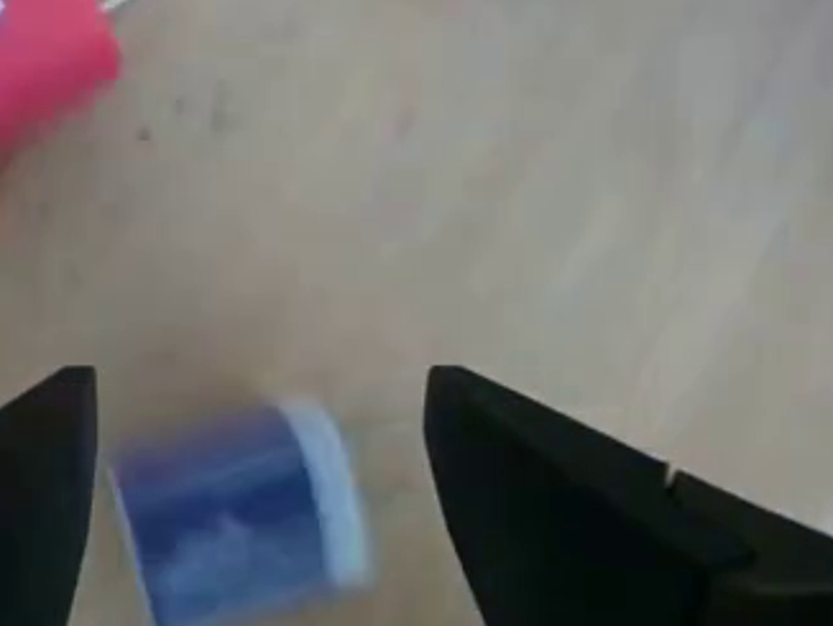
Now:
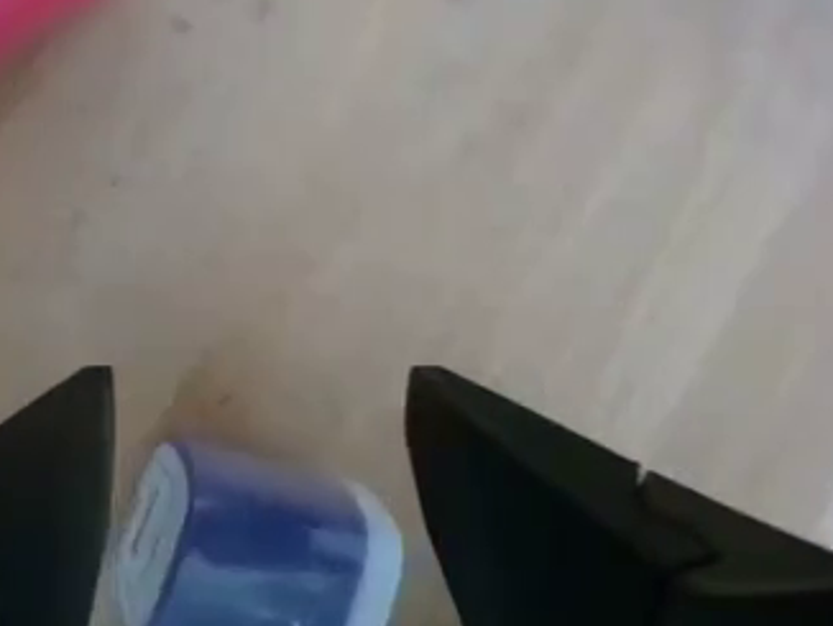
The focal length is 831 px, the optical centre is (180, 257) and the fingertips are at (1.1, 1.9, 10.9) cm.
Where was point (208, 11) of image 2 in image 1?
[171, 123]
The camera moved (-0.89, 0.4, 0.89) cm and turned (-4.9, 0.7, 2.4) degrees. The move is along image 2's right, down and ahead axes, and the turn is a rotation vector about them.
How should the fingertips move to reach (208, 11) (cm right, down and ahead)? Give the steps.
Same point in image 1: (171, 123)
Lens distortion: small
Without the rotation = (171, 123) rotated by (4.9, -0.7, -2.4) degrees = (153, 50)
Parallax in x = 153 - 208 = -55 px
Pixels from centre = 153 - 180 = -27 px
Depth = (focal length * move right - pixels from centre * move ahead) / parallax = (831 * (-0.89) - (-27) * 0.89) / (-55) = (-739.59 - (-24.03)) / (-55) = -715.56 / (-55) = 13.0 cm
Right of the camera = (x - centre x) * depth / focal length = (208 - 180) * 13.0 / 831 = 0.4 cm
Down from the camera = (y - centre y) * depth / focal length = (11 - 257) * 13.0 / 831 = -3.8 cm
From the fingertips = (right, down, depth) - fingertips = (0.4, -3.8, 13.0) - (1.1, 1.9, 10.9) = (-0.7, -5.7, 2.1) cm
Between the fingers? no
